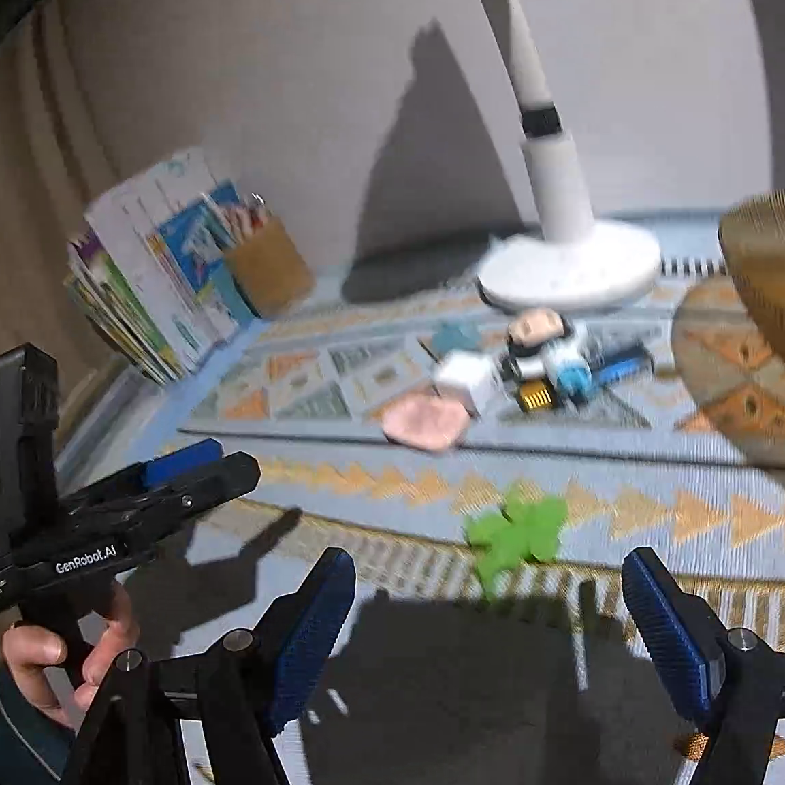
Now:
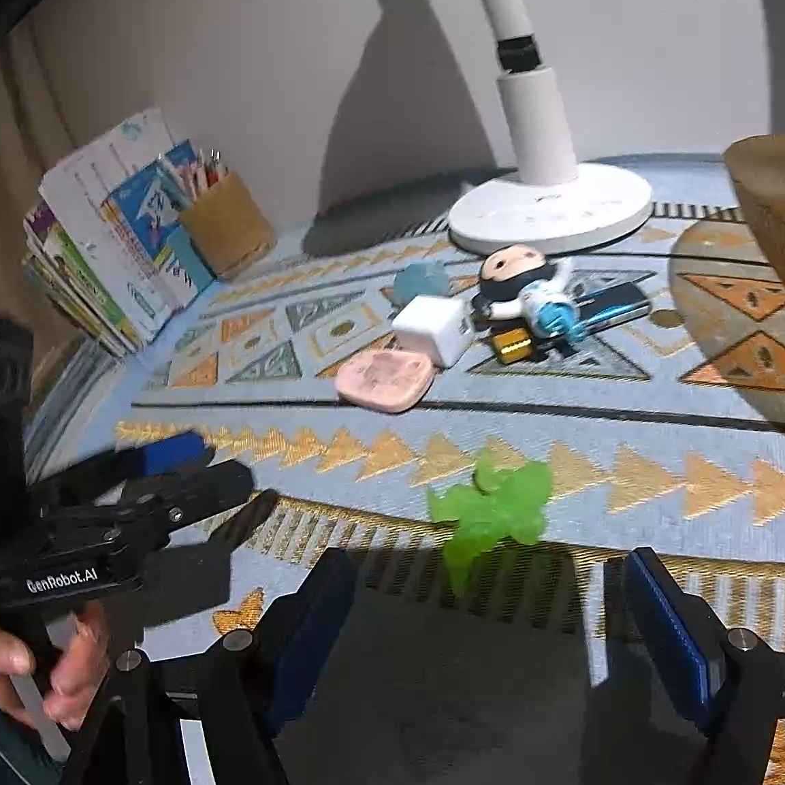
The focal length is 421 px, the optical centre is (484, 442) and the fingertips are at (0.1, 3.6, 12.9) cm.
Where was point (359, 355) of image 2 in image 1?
[402, 400]
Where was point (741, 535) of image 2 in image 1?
[719, 556]
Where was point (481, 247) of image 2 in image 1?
[508, 304]
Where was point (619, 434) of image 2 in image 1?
[622, 473]
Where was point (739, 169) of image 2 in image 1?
[734, 233]
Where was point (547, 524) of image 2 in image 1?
[560, 545]
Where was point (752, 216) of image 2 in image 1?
[737, 284]
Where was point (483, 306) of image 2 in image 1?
[511, 363]
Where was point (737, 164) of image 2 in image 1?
[732, 229]
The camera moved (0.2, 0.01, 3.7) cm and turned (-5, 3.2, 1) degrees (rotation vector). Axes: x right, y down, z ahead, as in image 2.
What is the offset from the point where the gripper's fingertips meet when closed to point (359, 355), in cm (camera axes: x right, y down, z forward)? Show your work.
Same point in image 1: (402, 400)
Lens distortion: too large to triangulate
Depth by eye ≈ 21.7 cm
Right of the camera ≈ -6.7 cm
Down from the camera ≈ -4.7 cm
From the fingertips = (right, down, depth) - fingertips = (-6.7, -4.7, 21.7) - (0.1, 3.6, 12.9) = (-6.8, -8.3, 8.8) cm
Between the fingers? no
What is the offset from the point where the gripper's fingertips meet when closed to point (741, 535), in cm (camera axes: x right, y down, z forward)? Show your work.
Same point in image 1: (719, 556)
Lens distortion: significant, but it mostly cancels in the depth
Without the rotation = (719, 556) rotated by (5, -3.2, -1) degrees = (687, 511)
Shift in x = 687 - 741 = -54 px
Pixels from centre = 687 - 484 = 203 px
Depth = (focal length * move right - pixels from centre * move ahead) / shift = (421 * 0.2 - 203 * 3.7) / (-54) = (84.2 - 751.1) / (-54) = -666.9 / (-54) = 12.3 cm
Right of the camera ≈ 8.8 cm
Down from the camera ≈ 3.2 cm
From the fingertips = (right, down, depth) - fingertips = (8.8, 3.2, 12.3) - (0.1, 3.6, 12.9) = (8.7, -0.4, -0.6) cm
Between the fingers? no
